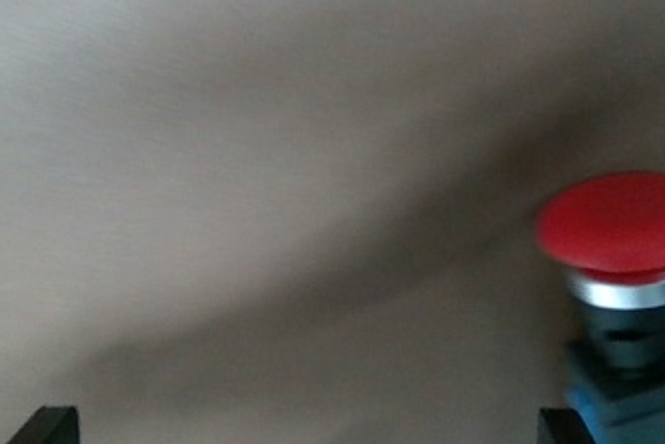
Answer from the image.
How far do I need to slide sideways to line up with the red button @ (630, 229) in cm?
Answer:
The off-center distance of the red button @ (630, 229) from the gripper centerline is 6.7 centimetres to the right.
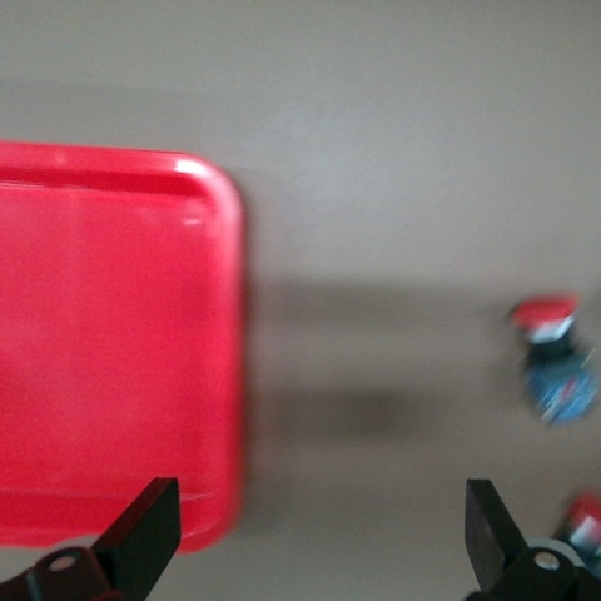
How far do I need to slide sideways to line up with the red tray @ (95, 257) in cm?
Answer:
The off-center distance of the red tray @ (95, 257) from the gripper centerline is 16.2 centimetres to the left.
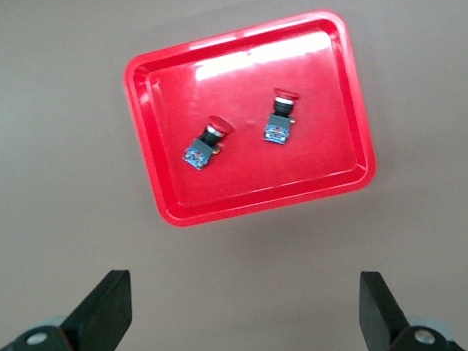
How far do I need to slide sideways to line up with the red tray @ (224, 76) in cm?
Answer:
The off-center distance of the red tray @ (224, 76) from the gripper centerline is 6.1 centimetres to the left.
